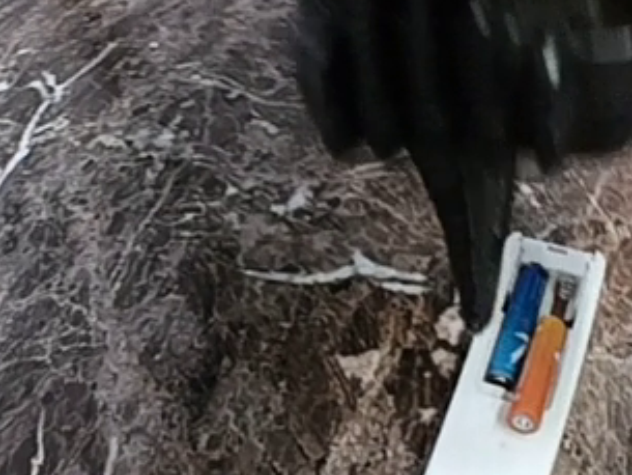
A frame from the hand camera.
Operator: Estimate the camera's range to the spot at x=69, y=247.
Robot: approximately 30.3 centimetres
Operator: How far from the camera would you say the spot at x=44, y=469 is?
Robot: approximately 24.3 centimetres
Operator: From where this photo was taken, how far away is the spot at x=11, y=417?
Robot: approximately 25.8 centimetres
